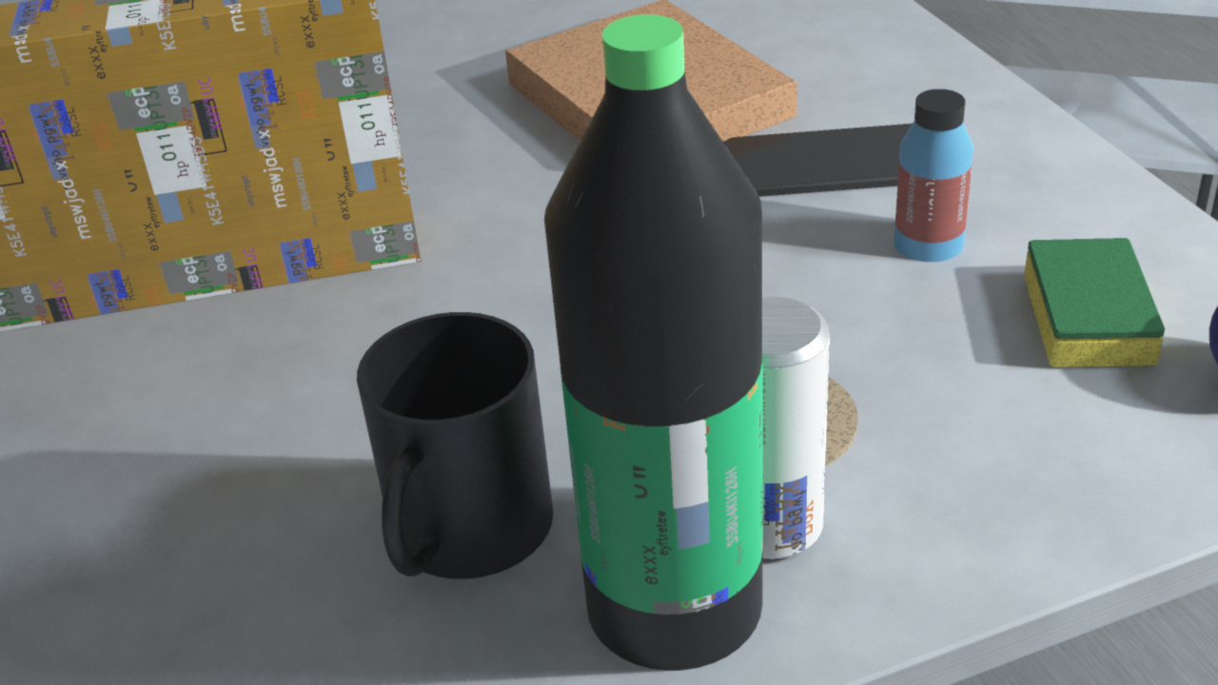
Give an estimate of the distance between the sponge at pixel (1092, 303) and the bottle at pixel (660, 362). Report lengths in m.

In the real scene, the sponge at pixel (1092, 303) and the bottle at pixel (660, 362) are separated by 0.38 meters, point to point.

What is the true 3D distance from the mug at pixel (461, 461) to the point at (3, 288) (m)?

Between the mug at pixel (461, 461) and the point at (3, 288), the distance is 0.40 meters.

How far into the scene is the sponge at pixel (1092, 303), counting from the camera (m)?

The depth of the sponge at pixel (1092, 303) is 0.86 meters.

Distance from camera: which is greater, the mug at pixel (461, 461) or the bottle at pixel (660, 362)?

In terms of distance to the camera, between the mug at pixel (461, 461) and the bottle at pixel (660, 362) the larger belongs to the mug.

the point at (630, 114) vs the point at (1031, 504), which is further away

Comparing how far the point at (630, 114) and the point at (1031, 504) are from the camera, the farther is the point at (1031, 504).

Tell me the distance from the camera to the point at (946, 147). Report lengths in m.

Seen from the camera, the point at (946, 147) lies at a depth of 0.90 meters.

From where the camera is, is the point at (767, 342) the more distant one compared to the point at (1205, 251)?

no

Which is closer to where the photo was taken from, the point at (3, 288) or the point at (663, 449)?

Of the point at (663, 449) and the point at (3, 288), the one nearer the lens is the point at (663, 449).

